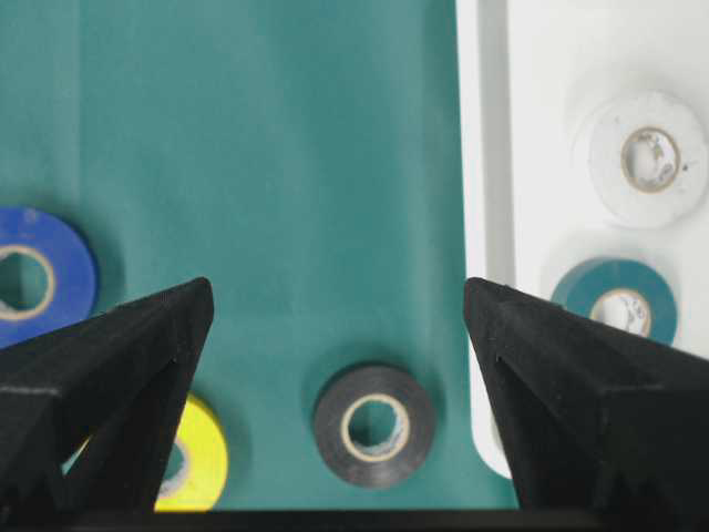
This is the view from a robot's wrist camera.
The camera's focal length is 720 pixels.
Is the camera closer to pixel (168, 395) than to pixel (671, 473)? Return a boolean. False
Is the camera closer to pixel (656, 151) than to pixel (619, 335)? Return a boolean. False
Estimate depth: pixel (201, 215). 38.0 centimeters.
